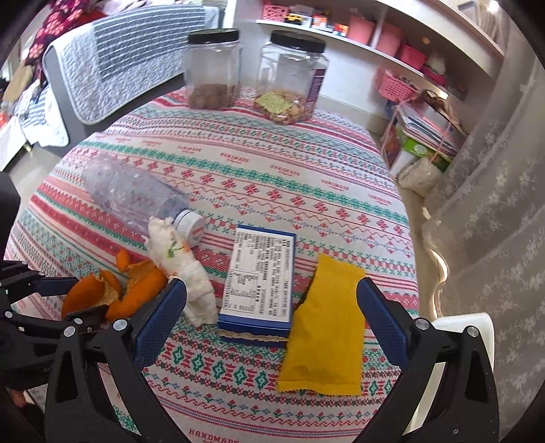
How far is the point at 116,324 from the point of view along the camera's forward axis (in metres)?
0.059

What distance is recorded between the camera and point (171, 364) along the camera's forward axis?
0.414 feet

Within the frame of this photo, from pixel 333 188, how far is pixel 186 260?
0.675ft

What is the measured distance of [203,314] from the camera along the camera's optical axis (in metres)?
0.146

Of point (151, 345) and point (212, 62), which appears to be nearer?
point (151, 345)

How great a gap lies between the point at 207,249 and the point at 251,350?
0.330 feet

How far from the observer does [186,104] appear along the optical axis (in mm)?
347

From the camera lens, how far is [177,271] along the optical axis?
0.446 ft

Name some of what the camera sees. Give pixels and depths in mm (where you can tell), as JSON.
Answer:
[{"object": "clear plastic bottle", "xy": [136, 194]}, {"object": "crumpled white tissue", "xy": [184, 269], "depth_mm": 136}, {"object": "yellow wrapper", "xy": [324, 334], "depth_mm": 151}, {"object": "blue box", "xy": [257, 283], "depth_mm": 163}]

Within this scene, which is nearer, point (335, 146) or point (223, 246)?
point (223, 246)

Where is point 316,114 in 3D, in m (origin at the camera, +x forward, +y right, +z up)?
(0.384, 0.088, 0.221)

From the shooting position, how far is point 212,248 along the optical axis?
194mm

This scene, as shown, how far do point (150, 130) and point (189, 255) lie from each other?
28.4 centimetres

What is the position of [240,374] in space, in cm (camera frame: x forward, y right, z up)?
(13.3, -2.6, -12.0)

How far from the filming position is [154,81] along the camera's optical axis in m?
0.506

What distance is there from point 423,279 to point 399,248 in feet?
1.404

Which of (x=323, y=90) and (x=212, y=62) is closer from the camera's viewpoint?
(x=212, y=62)

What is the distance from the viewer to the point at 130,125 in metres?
0.301
